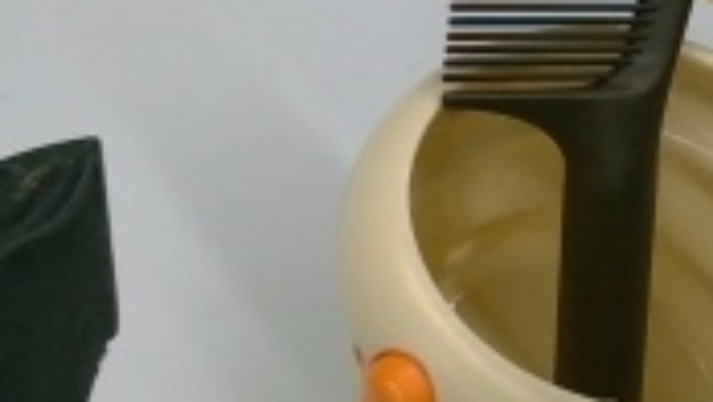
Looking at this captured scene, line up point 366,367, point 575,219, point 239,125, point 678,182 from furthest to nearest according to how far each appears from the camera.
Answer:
point 239,125 > point 678,182 > point 575,219 > point 366,367

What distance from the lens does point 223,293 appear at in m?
0.260

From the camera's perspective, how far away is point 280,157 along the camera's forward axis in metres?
0.287

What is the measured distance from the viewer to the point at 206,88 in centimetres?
30.5

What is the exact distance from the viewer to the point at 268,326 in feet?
0.830

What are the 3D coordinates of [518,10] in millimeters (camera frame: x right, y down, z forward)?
(30, -35, 160)

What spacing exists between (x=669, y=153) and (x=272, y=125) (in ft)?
0.459

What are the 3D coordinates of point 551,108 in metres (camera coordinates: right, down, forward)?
(0.037, -0.017, 0.164)

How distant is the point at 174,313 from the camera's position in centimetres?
25.7

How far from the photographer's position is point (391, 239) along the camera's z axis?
0.500 ft

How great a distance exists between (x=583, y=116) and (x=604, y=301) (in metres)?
0.038

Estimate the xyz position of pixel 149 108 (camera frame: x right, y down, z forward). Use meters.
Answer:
(-0.068, -0.031, 0.301)

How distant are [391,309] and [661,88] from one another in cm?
6.5

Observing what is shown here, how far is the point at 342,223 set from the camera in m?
0.164

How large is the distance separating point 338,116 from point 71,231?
0.218 meters

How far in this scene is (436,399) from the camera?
0.459 feet

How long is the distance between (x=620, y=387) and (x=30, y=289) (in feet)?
0.450

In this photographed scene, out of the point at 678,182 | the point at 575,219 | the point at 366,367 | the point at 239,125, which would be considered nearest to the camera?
the point at 366,367

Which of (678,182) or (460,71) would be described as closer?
(460,71)

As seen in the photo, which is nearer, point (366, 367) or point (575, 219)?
point (366, 367)

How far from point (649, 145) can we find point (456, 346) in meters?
0.058

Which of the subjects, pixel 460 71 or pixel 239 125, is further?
pixel 239 125

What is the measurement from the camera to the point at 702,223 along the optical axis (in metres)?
0.202
